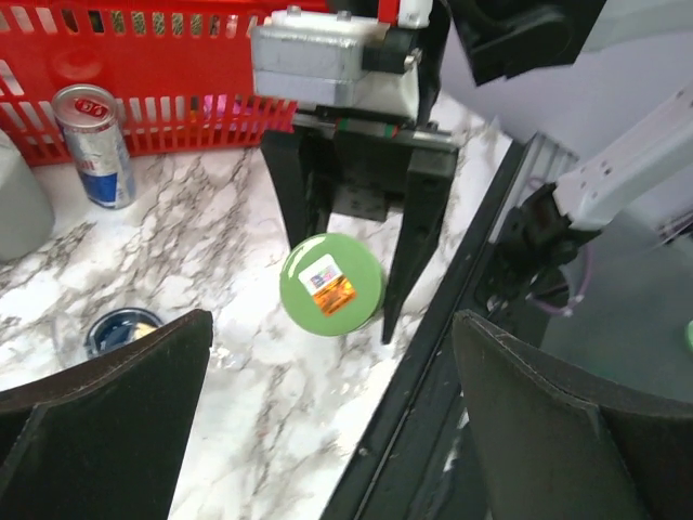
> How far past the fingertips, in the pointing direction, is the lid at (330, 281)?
That'd be 4.1 centimeters.
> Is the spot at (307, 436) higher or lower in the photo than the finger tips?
In the photo, the spot at (307, 436) appears lower than the finger tips.
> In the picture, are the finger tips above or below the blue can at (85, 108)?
In the picture, the finger tips are below the blue can at (85, 108).
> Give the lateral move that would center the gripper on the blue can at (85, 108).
About 23.0 centimeters left.
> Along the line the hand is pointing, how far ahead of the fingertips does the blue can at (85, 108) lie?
The blue can at (85, 108): 26.7 centimeters.
